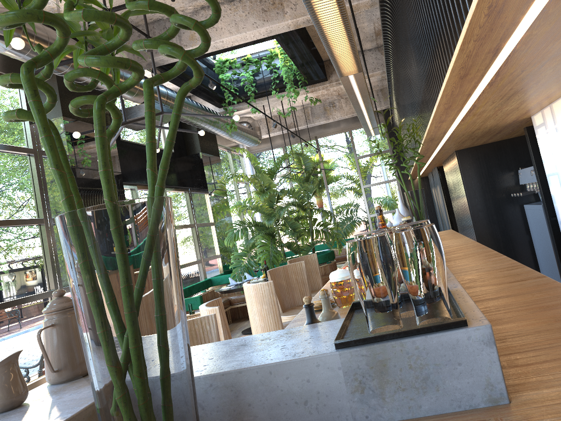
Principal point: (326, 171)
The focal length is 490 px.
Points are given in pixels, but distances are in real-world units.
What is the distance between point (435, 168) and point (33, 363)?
7216mm

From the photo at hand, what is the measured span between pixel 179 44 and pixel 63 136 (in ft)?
5.92

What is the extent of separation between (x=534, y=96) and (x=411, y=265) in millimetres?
2974

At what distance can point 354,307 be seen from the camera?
1.39m

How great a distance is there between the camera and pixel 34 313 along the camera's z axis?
5163mm

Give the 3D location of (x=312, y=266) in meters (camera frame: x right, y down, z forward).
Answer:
(-0.16, 1.09, 5.55)

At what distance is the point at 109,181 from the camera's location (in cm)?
82

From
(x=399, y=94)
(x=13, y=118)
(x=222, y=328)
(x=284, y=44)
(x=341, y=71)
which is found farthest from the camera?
(x=399, y=94)

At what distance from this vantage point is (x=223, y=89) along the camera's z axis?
8.66 metres

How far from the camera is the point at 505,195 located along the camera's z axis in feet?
21.9

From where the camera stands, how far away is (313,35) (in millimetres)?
7982

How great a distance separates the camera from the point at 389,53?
6.60 m

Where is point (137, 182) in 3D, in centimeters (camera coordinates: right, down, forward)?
(-293, 17, 752)

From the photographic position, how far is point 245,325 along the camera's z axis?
830 cm

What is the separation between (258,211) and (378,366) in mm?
8913

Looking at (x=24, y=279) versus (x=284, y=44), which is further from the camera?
(x=284, y=44)

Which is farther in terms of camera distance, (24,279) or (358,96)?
(24,279)

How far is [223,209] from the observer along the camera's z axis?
10113mm

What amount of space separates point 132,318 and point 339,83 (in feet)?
29.0

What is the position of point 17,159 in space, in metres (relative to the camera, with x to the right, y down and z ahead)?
(-3.44, -0.14, 5.41)

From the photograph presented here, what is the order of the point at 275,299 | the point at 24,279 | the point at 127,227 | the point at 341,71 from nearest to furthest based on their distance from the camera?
the point at 127,227 < the point at 341,71 < the point at 275,299 < the point at 24,279

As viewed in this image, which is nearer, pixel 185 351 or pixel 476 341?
pixel 185 351

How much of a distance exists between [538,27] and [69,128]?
17.8 ft
